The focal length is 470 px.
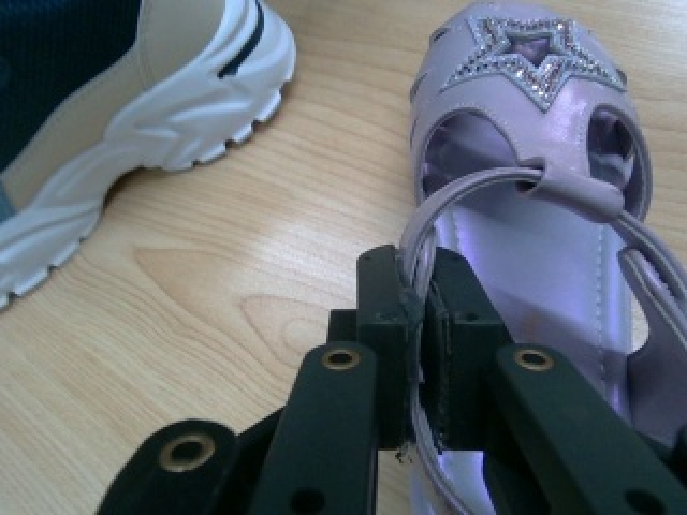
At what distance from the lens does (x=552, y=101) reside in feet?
0.33

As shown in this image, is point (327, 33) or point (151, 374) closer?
point (151, 374)

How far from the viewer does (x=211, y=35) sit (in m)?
0.18

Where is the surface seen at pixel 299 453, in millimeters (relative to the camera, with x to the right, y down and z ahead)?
(-5, 23, 54)

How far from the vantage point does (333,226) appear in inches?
6.90

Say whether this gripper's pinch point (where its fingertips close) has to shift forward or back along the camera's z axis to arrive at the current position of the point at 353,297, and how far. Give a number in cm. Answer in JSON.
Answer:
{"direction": "forward", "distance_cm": 4.8}

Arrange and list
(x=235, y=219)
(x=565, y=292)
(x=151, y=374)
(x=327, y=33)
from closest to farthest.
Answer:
(x=565, y=292), (x=151, y=374), (x=235, y=219), (x=327, y=33)

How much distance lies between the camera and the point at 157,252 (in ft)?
0.63

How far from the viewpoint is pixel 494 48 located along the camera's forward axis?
119 mm

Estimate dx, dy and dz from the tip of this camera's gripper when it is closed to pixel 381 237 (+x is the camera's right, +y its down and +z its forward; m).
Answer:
(-0.001, -0.016, 0.056)

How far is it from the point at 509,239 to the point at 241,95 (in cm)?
12.6

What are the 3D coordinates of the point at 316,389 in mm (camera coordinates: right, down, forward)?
(-4, 18, 65)

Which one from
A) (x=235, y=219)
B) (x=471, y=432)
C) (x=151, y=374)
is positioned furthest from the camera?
(x=235, y=219)

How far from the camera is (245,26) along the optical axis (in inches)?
7.33

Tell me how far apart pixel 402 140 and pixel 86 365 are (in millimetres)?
147

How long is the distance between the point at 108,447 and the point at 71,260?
83 millimetres

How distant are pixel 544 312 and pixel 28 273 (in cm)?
19.4

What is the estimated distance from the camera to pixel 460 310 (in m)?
0.08

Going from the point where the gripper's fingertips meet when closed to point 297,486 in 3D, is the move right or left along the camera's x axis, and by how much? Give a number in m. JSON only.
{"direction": "left", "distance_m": 0.020}

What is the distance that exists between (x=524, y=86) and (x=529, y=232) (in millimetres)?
38

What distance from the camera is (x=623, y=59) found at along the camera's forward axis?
0.18m

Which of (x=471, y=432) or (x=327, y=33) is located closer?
(x=471, y=432)

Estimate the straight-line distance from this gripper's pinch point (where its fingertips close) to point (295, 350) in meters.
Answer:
0.06

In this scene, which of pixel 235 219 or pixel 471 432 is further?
pixel 235 219

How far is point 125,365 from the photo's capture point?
0.17 meters

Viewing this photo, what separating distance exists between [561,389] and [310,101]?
175mm

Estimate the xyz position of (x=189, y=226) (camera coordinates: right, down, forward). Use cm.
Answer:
(-6.2, -1.3, 19.3)
